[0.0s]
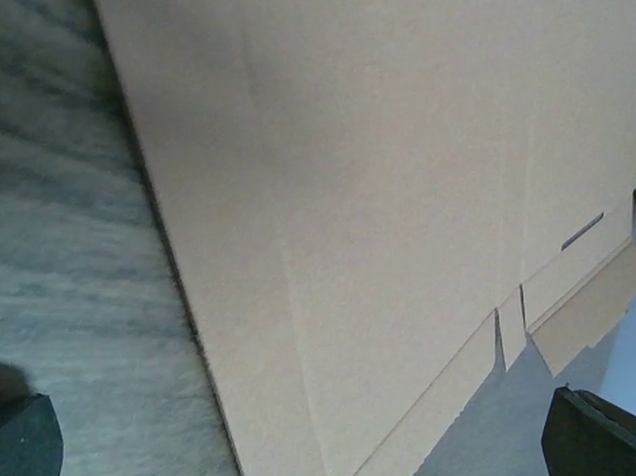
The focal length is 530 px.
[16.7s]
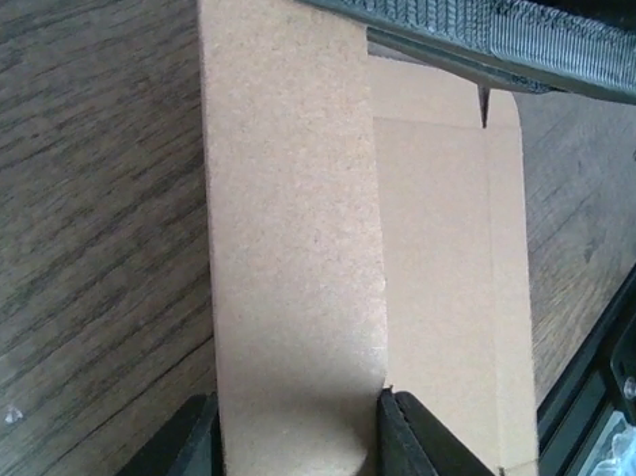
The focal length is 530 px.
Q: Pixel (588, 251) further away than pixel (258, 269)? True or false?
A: true
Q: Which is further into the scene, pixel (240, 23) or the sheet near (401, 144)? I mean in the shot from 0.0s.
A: the sheet near (401, 144)
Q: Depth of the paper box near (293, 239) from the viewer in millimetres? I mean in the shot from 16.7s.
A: roughly 85 millimetres
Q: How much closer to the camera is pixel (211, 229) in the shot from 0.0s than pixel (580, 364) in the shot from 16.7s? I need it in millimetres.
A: 240 millimetres
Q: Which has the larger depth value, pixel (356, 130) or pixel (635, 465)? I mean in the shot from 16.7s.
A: pixel (635, 465)
